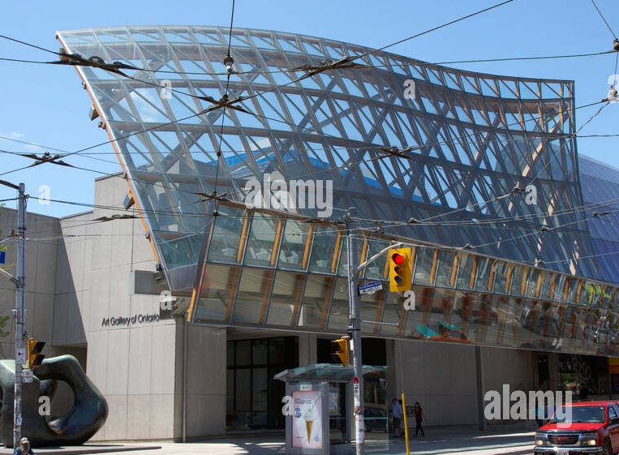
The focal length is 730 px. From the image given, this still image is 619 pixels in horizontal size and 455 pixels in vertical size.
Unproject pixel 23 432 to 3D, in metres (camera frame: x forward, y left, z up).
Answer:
(30.21, 11.91, -8.55)

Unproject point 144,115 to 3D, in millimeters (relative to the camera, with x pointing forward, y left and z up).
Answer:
(32284, 7318, 4951)

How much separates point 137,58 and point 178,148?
6079 millimetres

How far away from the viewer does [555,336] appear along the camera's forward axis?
151ft

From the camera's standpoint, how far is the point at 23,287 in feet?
71.5

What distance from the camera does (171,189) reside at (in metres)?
30.6

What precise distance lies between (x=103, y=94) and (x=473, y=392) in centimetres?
3084

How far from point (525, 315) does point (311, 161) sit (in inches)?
657

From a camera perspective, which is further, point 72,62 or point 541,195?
point 541,195

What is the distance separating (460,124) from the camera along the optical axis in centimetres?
4571

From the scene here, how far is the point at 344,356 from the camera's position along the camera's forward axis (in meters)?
22.5

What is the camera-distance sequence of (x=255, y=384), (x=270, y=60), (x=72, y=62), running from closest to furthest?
(x=72, y=62) → (x=270, y=60) → (x=255, y=384)

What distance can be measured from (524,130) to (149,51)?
27.2 meters

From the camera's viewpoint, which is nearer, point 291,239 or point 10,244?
point 291,239

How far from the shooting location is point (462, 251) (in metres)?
36.5

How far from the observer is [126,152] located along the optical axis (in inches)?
1208

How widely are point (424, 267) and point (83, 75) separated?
18213 mm

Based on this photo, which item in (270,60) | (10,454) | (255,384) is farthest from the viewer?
(255,384)

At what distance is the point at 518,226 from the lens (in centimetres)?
4529

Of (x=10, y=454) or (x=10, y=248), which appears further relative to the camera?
(x=10, y=248)

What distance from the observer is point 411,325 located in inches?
1421

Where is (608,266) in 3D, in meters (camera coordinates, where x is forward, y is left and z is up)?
(59.97, -24.15, -3.14)

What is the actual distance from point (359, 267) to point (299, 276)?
768 cm
